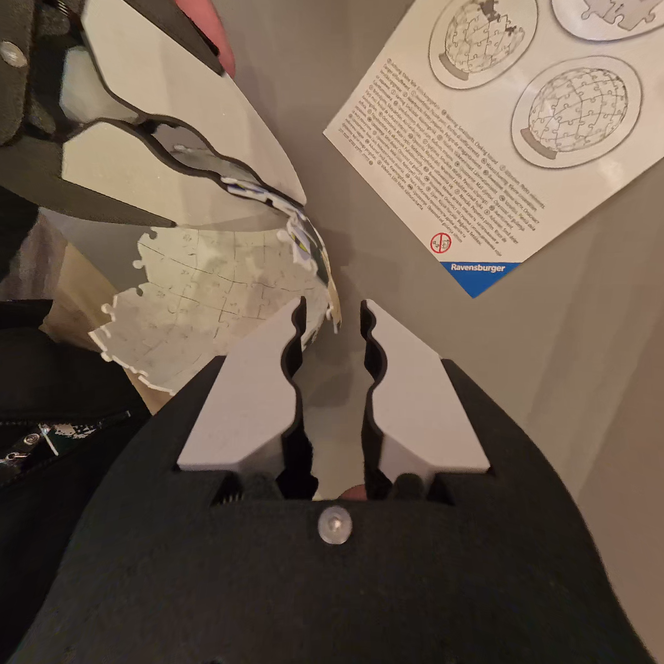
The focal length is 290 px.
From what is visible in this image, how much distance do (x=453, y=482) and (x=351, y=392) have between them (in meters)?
0.15

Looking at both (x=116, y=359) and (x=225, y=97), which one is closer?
(x=225, y=97)

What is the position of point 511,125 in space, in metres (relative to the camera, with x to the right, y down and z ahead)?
(0.094, -0.107, 0.147)

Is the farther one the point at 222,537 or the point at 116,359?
the point at 116,359

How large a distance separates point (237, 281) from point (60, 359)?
0.844ft

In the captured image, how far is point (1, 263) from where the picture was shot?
277 mm

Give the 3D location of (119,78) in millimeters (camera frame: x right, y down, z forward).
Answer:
(-74, -89, 100)

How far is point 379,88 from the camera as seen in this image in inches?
6.83

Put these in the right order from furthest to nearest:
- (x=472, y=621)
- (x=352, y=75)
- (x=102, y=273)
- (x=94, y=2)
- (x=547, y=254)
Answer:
(x=102, y=273) → (x=352, y=75) → (x=547, y=254) → (x=94, y=2) → (x=472, y=621)

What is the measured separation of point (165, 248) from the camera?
0.19m

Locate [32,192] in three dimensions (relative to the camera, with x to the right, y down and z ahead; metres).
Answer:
(-0.115, -0.054, 0.111)

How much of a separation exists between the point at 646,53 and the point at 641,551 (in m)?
0.24

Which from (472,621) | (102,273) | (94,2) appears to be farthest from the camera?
(102,273)

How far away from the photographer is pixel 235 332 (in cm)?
20.3

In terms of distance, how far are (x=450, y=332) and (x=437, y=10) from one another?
0.18 m

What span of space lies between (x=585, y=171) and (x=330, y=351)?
172 millimetres

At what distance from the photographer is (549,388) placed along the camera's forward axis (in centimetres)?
15.5

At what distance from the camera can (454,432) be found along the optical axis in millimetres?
70

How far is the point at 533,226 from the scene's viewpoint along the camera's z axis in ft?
0.48

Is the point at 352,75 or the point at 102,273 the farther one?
the point at 102,273

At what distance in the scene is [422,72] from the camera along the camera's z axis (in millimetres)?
162

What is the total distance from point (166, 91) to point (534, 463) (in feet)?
0.54

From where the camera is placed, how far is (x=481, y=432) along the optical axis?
7.0cm
